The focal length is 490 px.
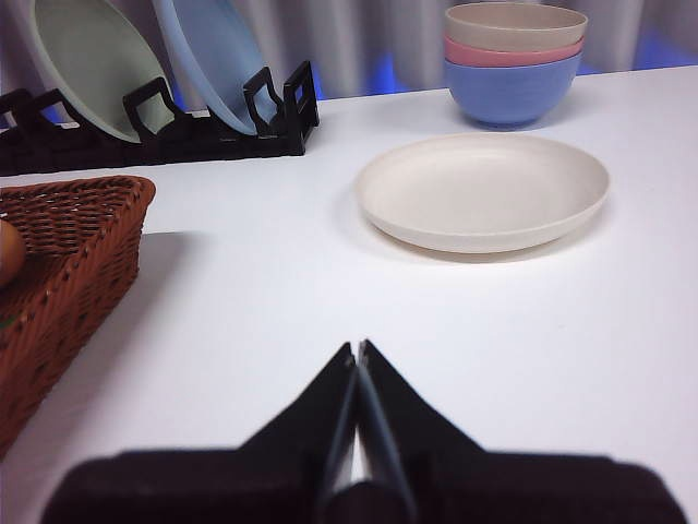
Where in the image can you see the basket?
[76, 234]

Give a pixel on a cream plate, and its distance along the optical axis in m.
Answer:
[485, 191], 0.438 m

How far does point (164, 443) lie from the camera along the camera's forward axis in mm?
250

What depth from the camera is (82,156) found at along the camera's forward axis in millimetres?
597

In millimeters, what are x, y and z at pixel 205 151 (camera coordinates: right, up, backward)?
(-179, 129, -581)

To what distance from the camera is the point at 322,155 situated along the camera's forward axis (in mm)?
567

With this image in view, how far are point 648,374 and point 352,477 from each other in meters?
0.163

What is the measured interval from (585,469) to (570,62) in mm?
547

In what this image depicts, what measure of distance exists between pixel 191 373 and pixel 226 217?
199 mm

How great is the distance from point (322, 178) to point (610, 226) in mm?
273

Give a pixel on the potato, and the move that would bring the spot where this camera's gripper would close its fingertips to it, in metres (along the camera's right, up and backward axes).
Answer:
(10,253), offset (-0.235, 0.034, -0.209)

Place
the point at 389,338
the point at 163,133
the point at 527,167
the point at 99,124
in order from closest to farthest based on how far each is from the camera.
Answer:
the point at 389,338, the point at 527,167, the point at 99,124, the point at 163,133

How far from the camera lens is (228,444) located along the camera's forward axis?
9.69 inches

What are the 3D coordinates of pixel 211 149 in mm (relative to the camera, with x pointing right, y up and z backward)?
(-172, 131, -579)

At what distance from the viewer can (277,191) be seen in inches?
19.52

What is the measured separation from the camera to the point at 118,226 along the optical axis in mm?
314

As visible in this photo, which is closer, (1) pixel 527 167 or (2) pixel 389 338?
(2) pixel 389 338

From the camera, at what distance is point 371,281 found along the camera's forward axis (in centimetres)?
35.1

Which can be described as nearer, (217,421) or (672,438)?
(672,438)

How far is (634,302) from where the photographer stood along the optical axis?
12.01 inches
